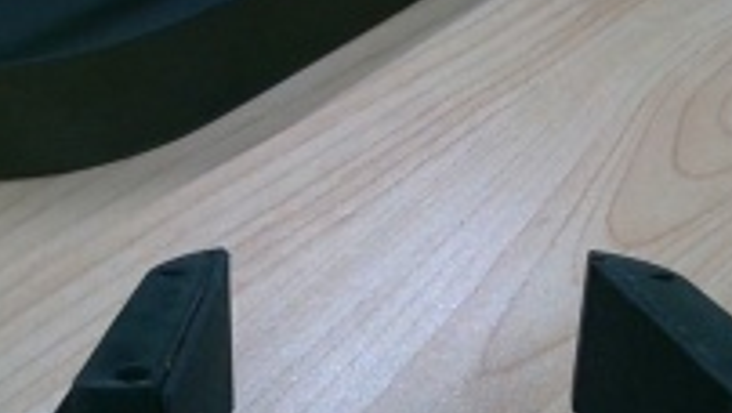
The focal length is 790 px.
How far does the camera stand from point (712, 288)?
164 mm

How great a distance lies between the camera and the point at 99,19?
21.8 cm

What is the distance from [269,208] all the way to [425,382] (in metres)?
0.054

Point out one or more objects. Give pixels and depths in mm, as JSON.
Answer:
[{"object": "black oval tray", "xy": [106, 106], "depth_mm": 173}]

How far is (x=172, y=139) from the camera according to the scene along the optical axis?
0.188m

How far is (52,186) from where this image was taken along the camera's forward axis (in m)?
0.177

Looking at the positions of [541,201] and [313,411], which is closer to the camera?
[313,411]

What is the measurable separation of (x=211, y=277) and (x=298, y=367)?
0.058 meters

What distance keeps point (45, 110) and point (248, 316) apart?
0.207ft

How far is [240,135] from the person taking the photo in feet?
0.628

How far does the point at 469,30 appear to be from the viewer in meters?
0.225

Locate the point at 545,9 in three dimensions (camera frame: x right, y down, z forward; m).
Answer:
(0.051, -0.056, 0.233)

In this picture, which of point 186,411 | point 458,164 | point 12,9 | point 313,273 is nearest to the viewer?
point 186,411

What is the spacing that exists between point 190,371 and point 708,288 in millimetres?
123

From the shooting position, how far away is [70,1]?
224mm

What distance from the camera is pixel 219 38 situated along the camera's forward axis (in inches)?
7.19

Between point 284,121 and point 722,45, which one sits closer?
point 284,121

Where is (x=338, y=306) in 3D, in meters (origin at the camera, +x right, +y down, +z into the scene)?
(-0.006, 0.020, 0.157)
